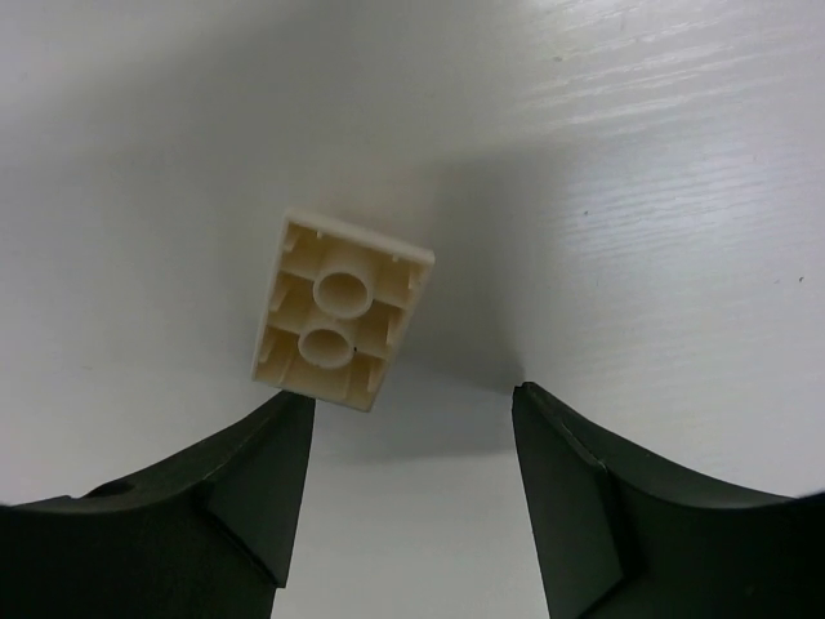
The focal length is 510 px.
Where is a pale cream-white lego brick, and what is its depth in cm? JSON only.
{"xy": [348, 283], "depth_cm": 11.0}
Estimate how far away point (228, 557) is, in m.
0.082
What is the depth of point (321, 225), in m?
0.105
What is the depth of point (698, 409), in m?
0.155
